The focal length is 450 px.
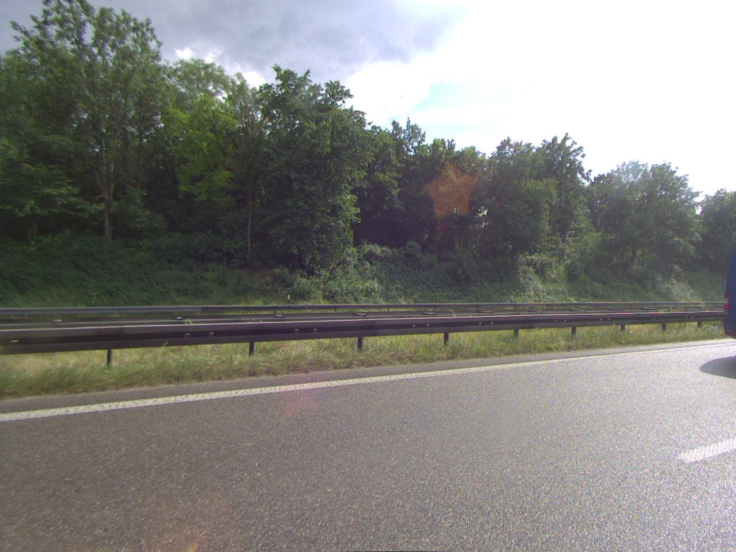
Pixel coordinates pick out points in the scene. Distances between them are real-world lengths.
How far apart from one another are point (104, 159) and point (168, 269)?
8.41 meters

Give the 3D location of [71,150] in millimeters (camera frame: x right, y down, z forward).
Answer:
(-18708, -7598, 30010)

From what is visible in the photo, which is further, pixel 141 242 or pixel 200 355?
pixel 141 242

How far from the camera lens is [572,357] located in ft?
28.0

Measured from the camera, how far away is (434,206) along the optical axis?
50.9 meters

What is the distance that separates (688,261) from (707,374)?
75.8m

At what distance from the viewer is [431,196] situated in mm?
51057

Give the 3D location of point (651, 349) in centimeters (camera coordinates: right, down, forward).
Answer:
(608, 152, 932)

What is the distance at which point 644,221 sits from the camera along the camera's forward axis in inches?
2143

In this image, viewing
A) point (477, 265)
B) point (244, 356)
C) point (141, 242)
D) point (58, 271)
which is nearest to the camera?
point (244, 356)

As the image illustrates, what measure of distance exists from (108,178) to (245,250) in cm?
1002

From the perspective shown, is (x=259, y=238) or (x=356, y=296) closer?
(x=356, y=296)

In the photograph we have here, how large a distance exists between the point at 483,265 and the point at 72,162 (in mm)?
34912

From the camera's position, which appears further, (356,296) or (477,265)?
(477,265)

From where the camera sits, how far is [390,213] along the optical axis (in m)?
48.4

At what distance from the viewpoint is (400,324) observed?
28.3 feet

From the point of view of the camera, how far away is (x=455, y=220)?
45078 mm

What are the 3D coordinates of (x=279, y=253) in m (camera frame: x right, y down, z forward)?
(-6.97, -1.75, 36.72)

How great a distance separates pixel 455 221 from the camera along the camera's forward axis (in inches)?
1750

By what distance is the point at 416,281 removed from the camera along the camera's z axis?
39.1 metres

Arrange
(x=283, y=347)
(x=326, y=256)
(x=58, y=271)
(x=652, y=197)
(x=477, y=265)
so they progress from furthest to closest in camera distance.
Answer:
(x=652, y=197) > (x=477, y=265) > (x=326, y=256) > (x=58, y=271) > (x=283, y=347)

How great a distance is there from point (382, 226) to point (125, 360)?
5252 cm

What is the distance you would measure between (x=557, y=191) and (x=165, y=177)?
42.1 meters
